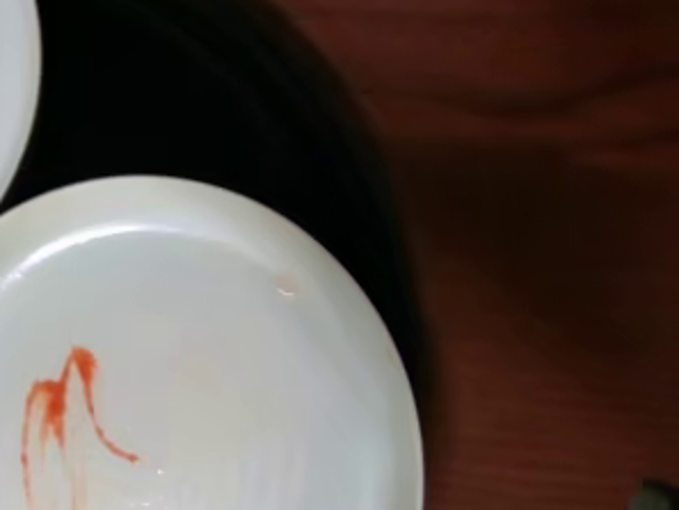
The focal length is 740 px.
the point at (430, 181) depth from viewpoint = 27.6 cm
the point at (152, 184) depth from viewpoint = 24.0 cm
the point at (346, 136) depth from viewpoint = 27.1 cm
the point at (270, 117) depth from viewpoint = 26.8 cm
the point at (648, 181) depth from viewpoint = 28.0 cm
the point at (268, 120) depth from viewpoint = 26.8 cm
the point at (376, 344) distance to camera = 23.4 cm
